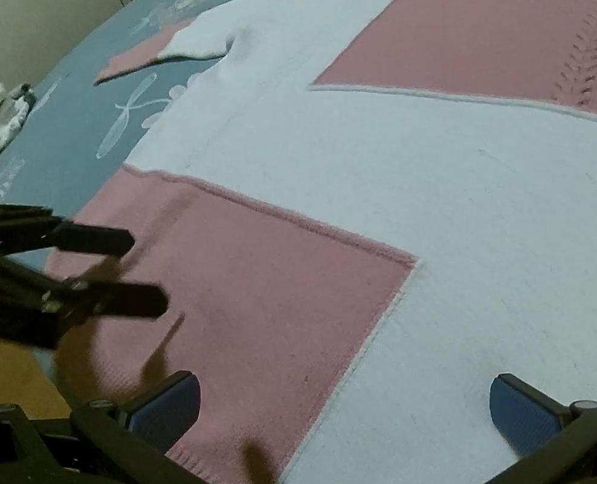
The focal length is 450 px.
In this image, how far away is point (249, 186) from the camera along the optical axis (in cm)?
26.4

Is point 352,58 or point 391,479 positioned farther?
point 352,58

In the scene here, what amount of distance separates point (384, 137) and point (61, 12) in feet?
6.626

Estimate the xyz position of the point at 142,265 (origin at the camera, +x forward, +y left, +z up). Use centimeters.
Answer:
(27.3, 9.9, -1.4)

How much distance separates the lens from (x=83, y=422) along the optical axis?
81 millimetres

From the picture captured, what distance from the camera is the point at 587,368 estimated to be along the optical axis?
0.400 ft

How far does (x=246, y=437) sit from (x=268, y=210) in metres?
0.121

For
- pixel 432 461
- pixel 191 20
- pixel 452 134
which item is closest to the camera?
pixel 432 461

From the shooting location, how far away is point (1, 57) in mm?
1488

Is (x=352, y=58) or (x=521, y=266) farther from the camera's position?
(x=352, y=58)

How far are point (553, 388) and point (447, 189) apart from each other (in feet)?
0.333

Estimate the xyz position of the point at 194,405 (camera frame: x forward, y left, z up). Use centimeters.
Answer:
(12.6, 3.2, -4.8)

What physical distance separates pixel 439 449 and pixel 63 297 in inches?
6.33

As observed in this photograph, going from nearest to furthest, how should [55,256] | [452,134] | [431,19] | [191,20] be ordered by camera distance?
[452,134] → [431,19] → [55,256] → [191,20]

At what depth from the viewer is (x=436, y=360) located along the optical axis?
0.152 metres

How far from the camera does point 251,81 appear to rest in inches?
14.08

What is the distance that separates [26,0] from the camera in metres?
1.483

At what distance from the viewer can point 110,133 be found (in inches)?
18.67

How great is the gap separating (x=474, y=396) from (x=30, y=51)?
2085 mm

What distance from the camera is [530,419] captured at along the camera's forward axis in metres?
0.096

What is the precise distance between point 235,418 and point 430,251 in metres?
0.107

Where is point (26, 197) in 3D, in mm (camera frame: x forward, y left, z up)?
(529, 369, 66)

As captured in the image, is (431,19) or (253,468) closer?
(253,468)
